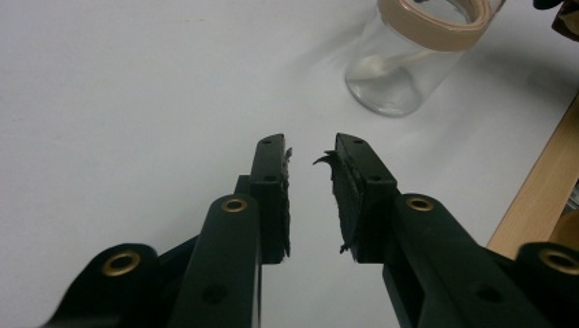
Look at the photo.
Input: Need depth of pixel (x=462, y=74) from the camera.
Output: about 0.32 metres
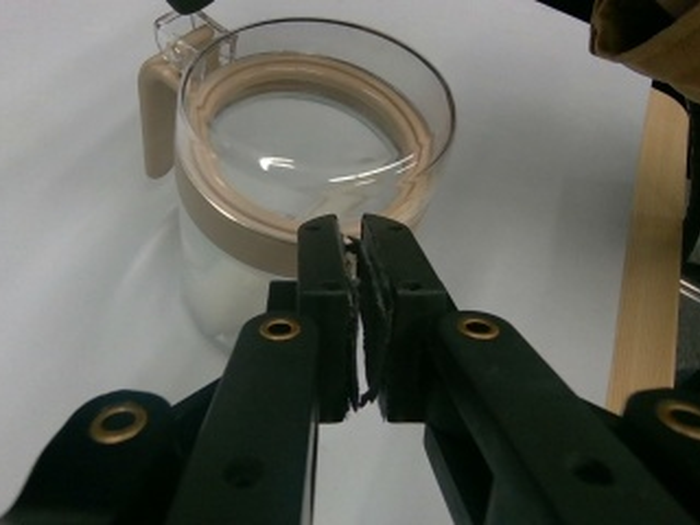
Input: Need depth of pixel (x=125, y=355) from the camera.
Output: about 0.18 metres
